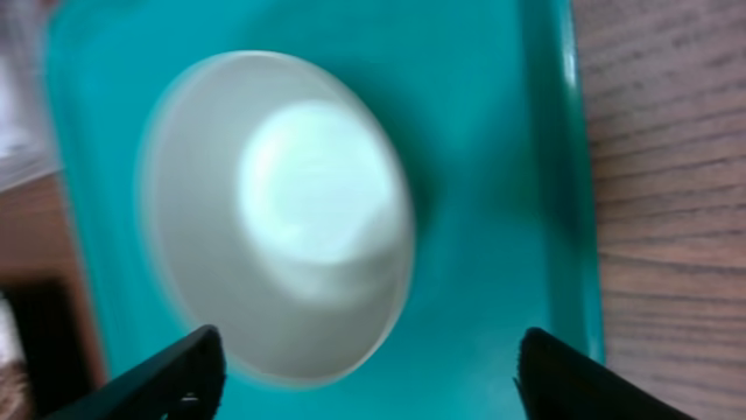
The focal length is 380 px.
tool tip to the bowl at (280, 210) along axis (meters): 0.08
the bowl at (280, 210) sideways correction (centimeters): left 4
